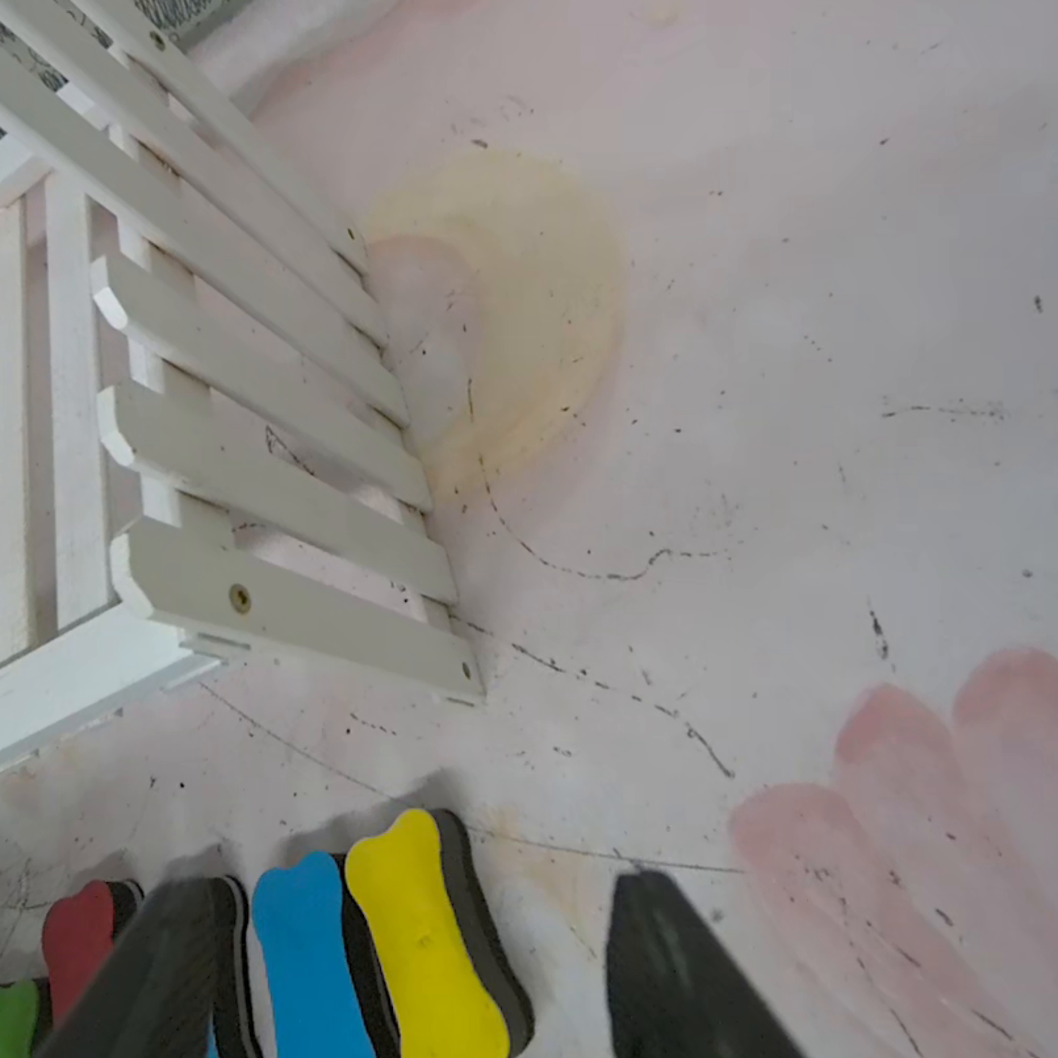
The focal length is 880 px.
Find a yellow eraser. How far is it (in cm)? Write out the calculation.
Pixel: (460, 1013)
Edge pixels: (381, 971), (493, 929)
Span in pixels = √((493 − 381)² + (971 − 929)²) = 120 px
True span ≈ 3.7 cm
Distance = focal length × true span ÷ span in pixels = 880 × 3.7 ÷ 120 = 27.1 cm
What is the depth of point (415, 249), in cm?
39.9
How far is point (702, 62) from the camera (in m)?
0.355
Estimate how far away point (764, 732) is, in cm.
26.5
